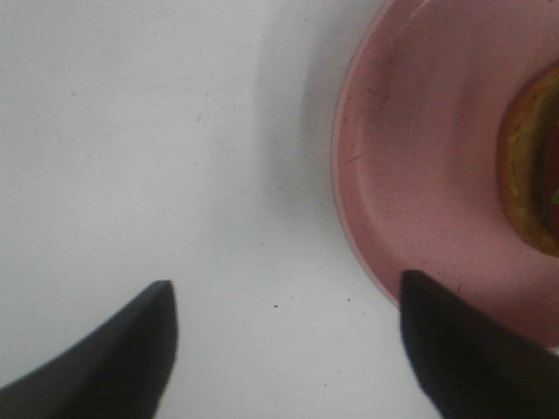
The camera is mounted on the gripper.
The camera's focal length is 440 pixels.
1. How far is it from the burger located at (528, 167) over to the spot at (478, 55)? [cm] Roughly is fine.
Just about 6 cm.
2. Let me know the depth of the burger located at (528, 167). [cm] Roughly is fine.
20 cm or so.
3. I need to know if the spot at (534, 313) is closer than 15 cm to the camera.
no
